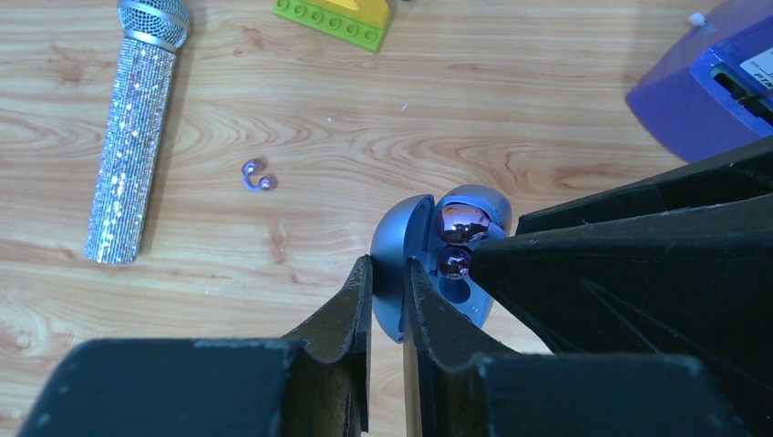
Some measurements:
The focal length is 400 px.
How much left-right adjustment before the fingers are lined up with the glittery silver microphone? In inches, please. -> 8.0 in to the left, more or less.
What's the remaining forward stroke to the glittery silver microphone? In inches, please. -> It's 8.3 in.
